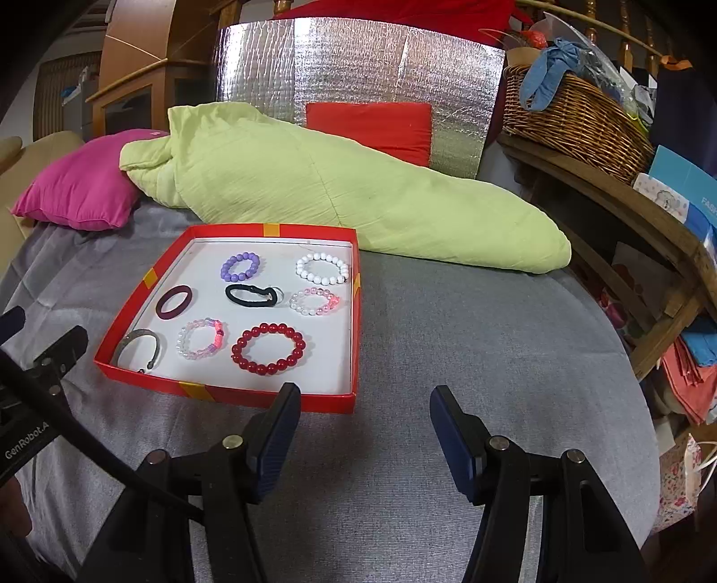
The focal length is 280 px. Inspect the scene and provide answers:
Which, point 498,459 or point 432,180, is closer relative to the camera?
point 498,459

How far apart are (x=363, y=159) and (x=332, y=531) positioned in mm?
448

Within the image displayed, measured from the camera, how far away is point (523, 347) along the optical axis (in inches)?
11.53

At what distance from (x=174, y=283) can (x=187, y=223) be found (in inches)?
7.70

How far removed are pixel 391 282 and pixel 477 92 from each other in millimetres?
822

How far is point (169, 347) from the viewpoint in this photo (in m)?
0.227

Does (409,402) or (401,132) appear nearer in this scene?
(409,402)

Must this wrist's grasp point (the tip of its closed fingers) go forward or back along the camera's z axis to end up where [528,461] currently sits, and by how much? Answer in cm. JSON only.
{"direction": "back", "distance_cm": 6.7}

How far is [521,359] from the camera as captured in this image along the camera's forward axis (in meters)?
0.277

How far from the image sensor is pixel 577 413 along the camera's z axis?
0.225 meters

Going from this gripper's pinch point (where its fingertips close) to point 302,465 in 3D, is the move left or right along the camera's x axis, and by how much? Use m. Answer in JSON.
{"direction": "left", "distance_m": 0.045}

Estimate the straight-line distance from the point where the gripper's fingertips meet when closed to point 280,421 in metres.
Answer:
0.051

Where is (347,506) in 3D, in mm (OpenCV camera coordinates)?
(-11, 130, 157)

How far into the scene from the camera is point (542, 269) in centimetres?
40.4

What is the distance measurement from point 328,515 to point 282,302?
0.213 metres

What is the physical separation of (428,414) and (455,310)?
15.2cm

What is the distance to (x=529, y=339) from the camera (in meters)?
0.305

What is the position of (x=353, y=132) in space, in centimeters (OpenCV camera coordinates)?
(-3.0, -57.6, 72.5)

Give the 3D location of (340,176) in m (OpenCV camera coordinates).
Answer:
(-0.033, -0.203, 0.362)

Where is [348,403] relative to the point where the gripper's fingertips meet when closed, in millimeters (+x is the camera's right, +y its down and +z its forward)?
(-12, 29, 69)

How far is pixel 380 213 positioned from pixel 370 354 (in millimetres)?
222

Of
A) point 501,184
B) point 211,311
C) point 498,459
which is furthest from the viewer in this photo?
point 501,184

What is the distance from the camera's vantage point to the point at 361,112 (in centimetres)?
70.1

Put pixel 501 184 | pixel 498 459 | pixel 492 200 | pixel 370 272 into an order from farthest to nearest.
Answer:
pixel 501 184, pixel 492 200, pixel 370 272, pixel 498 459

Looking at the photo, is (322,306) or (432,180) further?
(432,180)

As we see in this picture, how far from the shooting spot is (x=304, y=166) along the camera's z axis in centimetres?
35.2

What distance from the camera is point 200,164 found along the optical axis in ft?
1.069
